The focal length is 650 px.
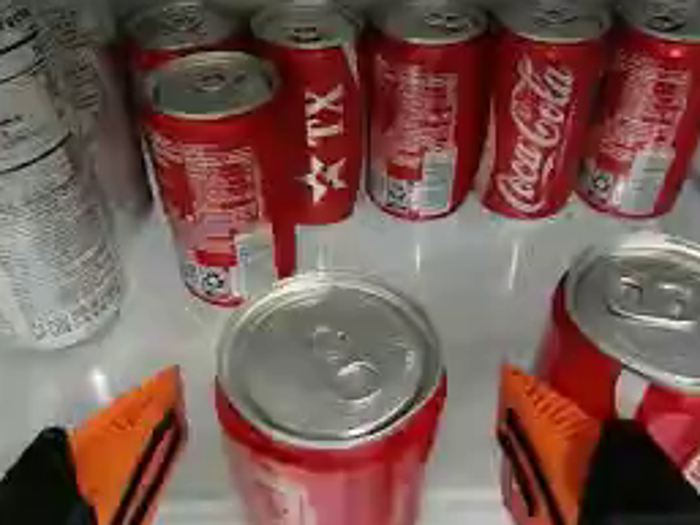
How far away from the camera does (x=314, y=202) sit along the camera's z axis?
32.9 centimetres

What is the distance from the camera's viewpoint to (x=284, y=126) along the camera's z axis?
27.4cm

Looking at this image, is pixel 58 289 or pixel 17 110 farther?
pixel 58 289

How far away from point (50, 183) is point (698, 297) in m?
0.22

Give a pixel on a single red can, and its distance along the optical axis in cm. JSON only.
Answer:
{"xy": [328, 490], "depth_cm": 14.5}

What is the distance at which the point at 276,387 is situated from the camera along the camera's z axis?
5.72 inches

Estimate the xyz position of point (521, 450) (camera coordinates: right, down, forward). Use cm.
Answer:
(4.5, 5.0, 17.1)

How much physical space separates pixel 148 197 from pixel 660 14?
0.27 metres

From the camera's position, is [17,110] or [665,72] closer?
[17,110]

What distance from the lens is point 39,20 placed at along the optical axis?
0.22m

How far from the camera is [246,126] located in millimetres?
252

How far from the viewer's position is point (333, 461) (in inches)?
5.46

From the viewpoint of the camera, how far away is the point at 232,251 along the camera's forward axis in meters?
0.28

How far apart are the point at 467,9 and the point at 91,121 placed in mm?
184

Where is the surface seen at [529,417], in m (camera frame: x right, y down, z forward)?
(0.045, 0.039, 0.165)

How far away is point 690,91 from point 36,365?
1.087 feet

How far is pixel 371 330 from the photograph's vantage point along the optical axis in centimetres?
15.6
